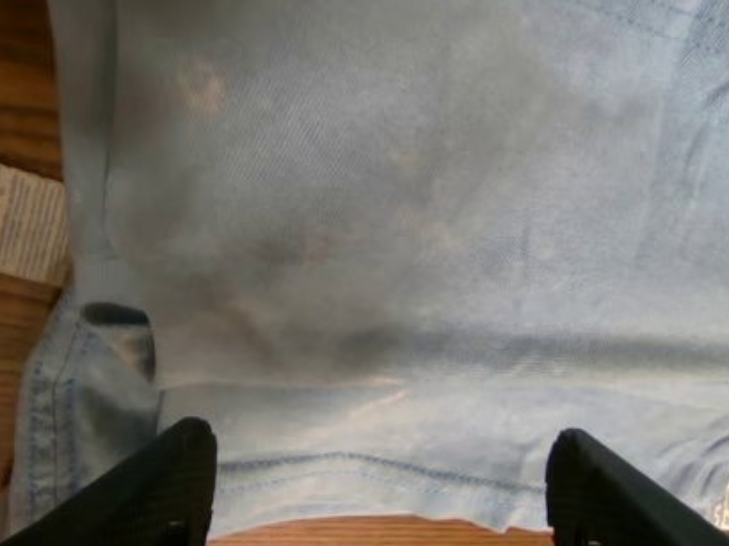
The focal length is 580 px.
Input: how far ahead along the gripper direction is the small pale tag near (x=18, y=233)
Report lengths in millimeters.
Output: 50 millimeters
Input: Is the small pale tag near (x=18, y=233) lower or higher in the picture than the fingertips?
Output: higher
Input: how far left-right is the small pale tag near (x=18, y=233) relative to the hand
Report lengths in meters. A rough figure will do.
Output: 0.08 meters to the left
